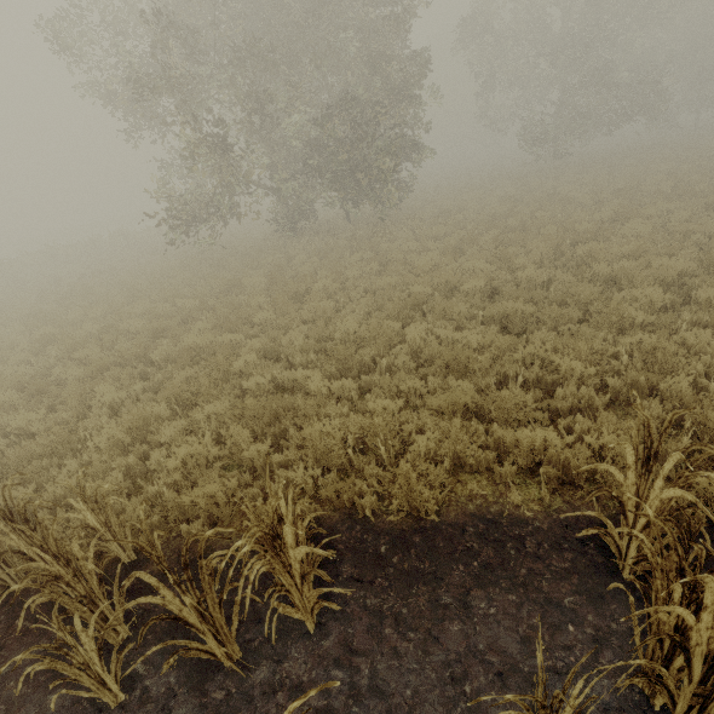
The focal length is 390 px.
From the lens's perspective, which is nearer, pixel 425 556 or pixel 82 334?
pixel 425 556

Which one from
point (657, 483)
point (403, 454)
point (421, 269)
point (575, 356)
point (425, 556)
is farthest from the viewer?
point (421, 269)

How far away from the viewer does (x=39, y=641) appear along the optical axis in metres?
3.92

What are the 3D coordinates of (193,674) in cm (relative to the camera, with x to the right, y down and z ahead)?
(-148, 286, 346)

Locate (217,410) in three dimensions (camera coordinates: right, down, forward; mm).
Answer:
(-2305, 883, 6321)

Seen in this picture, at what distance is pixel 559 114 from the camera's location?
27.3 metres

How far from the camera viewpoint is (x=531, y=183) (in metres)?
23.6

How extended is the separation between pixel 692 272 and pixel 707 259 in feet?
1.14

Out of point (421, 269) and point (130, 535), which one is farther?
point (421, 269)

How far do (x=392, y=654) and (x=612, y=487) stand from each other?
9.51 ft

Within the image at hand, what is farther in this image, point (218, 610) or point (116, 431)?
point (116, 431)

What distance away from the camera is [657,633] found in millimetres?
2399

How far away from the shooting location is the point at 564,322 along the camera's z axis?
7481 mm

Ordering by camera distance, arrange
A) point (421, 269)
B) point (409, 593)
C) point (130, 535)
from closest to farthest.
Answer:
point (409, 593)
point (130, 535)
point (421, 269)

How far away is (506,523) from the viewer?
4278 mm

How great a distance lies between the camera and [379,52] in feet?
52.9

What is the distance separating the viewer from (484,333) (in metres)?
7.45

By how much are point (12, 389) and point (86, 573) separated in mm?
7979

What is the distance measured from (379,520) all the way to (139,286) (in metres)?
15.3

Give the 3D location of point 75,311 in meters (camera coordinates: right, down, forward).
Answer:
(-10.10, -1.63, 13.68)

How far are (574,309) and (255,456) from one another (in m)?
6.41

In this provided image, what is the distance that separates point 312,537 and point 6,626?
339 centimetres

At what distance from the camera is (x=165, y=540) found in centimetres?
479
